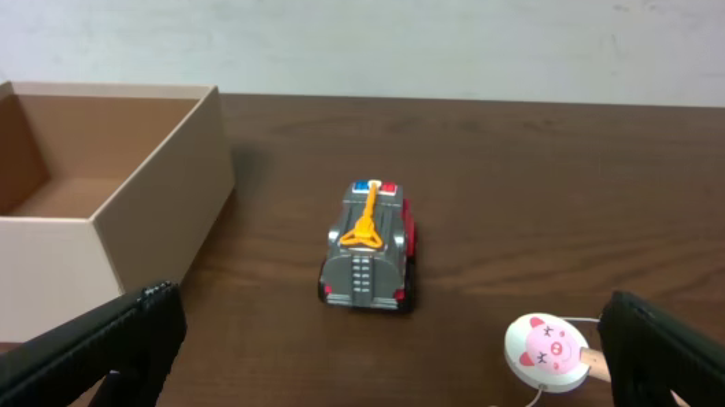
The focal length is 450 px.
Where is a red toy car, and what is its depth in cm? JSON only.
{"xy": [370, 251], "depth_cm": 27.5}
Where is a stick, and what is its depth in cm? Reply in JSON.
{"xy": [594, 362], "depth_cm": 26.0}
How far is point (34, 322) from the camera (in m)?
0.269
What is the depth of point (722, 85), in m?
0.603
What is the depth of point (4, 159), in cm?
37.3
